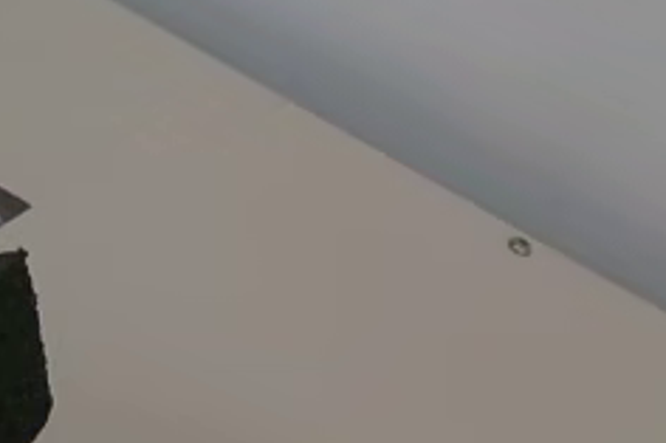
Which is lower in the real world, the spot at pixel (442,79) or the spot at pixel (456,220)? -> The spot at pixel (456,220)
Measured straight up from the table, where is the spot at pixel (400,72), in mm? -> About 25 millimetres
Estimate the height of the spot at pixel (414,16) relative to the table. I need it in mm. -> About 60 millimetres
